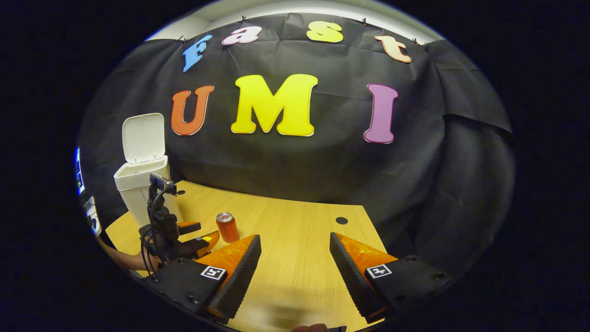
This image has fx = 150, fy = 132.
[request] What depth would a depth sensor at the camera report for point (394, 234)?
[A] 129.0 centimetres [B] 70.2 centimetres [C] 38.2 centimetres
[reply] [B] 70.2 centimetres
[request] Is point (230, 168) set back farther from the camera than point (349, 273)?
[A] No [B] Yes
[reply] [B] Yes
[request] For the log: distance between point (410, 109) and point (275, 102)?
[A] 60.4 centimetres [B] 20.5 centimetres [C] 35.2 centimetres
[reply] [A] 60.4 centimetres
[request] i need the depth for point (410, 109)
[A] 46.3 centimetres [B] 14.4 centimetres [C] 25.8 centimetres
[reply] [A] 46.3 centimetres
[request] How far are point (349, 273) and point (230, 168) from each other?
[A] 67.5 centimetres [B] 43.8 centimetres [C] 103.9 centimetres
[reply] [A] 67.5 centimetres
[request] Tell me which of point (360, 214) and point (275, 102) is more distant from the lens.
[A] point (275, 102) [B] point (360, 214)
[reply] [B] point (360, 214)
